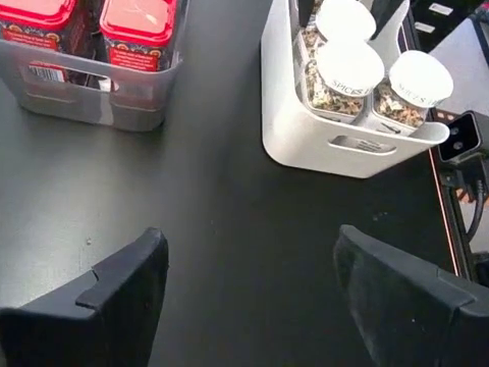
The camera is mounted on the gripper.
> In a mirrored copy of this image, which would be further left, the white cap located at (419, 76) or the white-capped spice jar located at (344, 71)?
the white cap
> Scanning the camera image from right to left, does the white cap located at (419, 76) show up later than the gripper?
no
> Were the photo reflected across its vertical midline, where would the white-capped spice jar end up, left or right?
left
